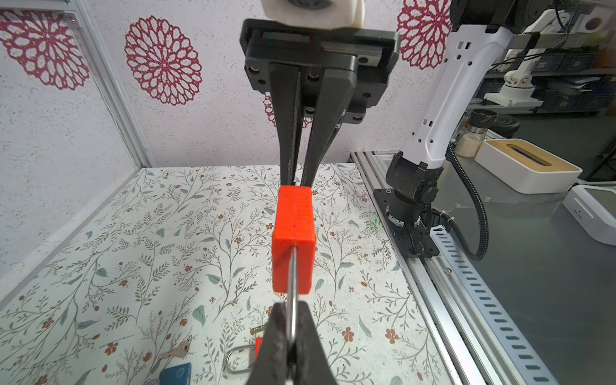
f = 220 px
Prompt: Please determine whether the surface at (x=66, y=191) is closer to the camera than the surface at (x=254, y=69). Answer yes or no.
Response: no

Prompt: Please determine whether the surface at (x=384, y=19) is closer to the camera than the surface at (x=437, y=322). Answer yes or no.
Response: no

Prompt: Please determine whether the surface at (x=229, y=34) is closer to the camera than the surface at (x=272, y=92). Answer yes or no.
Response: no

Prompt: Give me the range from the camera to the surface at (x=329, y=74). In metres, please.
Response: 0.129

